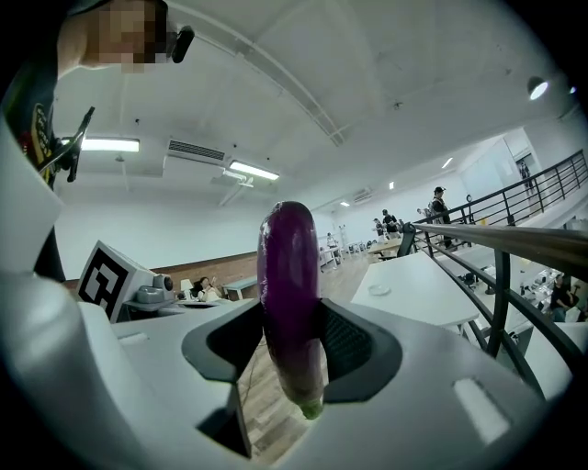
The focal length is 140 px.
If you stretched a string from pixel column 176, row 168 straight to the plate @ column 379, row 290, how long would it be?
Close to 2942 mm.
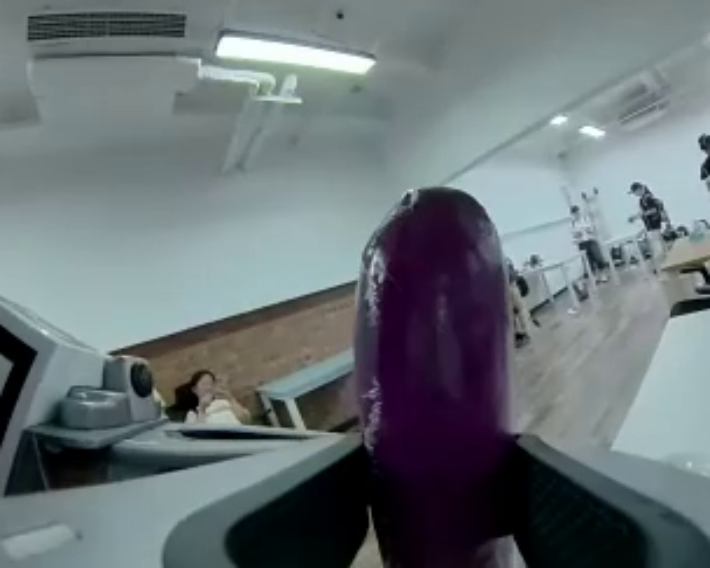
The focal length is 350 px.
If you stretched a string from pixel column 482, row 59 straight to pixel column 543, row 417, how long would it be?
Close to 3205 mm.
